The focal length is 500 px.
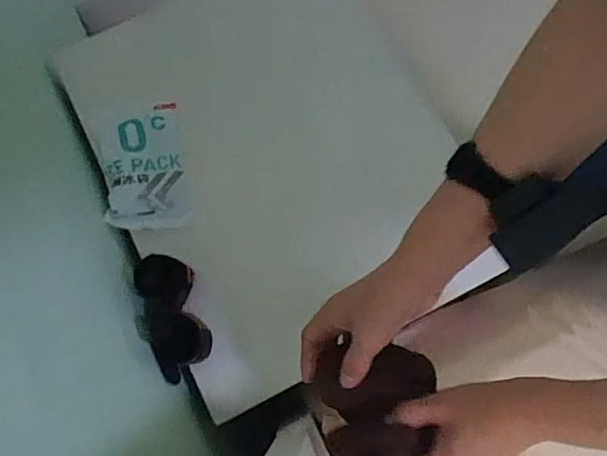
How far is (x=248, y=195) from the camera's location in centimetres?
65.3

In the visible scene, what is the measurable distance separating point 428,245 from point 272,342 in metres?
0.280

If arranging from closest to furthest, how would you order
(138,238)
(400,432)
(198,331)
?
(400,432) < (198,331) < (138,238)

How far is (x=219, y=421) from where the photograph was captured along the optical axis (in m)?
0.533

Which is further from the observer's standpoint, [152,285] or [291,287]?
[291,287]

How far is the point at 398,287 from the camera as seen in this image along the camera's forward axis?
36.1 cm

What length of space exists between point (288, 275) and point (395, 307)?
277 millimetres

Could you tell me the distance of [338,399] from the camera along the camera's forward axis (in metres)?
0.445

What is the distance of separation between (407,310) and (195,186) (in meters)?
0.336

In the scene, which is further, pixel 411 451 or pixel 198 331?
pixel 198 331

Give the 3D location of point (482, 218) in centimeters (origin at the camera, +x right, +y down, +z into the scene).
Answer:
(12.0, -0.6, 33.9)

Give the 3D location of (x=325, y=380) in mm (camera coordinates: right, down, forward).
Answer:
(19, 137, 452)

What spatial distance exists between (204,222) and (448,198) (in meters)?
0.344

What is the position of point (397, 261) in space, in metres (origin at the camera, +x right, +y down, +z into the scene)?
(0.067, 0.024, 0.361)

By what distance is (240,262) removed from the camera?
1.997ft

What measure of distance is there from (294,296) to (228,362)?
0.113 meters

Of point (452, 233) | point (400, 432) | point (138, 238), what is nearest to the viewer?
point (452, 233)

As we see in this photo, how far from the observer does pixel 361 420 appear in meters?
0.435

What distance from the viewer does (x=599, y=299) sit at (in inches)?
21.85

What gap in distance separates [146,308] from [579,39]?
17.85 inches

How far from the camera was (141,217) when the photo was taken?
1.884 ft

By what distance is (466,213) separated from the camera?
33.9 cm
